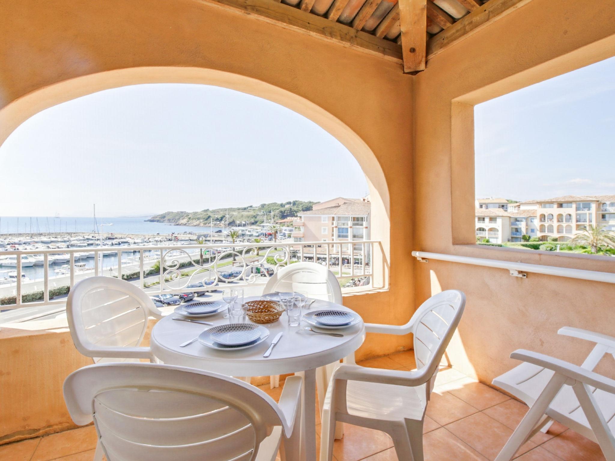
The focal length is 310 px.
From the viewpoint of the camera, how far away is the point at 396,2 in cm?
241

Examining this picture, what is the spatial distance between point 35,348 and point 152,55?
198cm

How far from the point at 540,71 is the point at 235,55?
2111 mm

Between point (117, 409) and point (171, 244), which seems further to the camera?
point (171, 244)

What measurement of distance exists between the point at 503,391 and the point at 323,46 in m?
3.05

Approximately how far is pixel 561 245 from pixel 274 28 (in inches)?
103

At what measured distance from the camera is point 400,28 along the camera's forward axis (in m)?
2.70

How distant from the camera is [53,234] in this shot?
7.64 ft

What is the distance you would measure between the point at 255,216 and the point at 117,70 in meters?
1.99

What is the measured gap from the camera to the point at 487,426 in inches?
74.0

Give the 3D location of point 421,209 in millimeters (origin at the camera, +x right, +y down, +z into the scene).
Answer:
(1078, -203, 2916)

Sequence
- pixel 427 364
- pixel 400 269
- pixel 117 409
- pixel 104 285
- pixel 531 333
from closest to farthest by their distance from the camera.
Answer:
pixel 117 409 < pixel 427 364 < pixel 104 285 < pixel 531 333 < pixel 400 269

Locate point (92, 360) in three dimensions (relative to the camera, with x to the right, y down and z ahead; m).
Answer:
(-1.27, 0.77, 1.82)

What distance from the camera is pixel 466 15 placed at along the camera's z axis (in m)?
2.42

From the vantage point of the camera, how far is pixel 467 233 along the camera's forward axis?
2.68m

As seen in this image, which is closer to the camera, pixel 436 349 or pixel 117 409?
pixel 117 409

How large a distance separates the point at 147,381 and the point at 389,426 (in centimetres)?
98

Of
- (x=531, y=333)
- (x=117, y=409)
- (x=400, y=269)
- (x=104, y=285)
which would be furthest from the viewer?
(x=400, y=269)

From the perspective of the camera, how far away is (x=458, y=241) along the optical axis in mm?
2637

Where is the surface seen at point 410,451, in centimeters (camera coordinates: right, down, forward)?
(40, 86, 119)

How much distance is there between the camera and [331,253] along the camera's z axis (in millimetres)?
2891

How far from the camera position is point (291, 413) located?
3.16 ft

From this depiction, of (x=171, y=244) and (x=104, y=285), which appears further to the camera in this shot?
(x=171, y=244)
